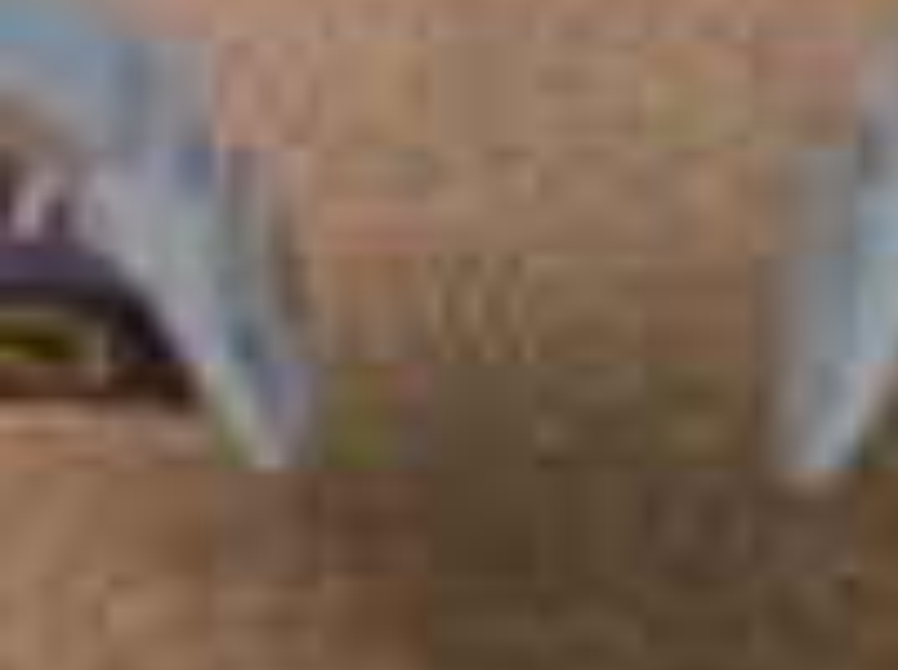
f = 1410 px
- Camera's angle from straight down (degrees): 31
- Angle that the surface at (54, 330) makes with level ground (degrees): 87
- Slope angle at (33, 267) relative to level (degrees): 1
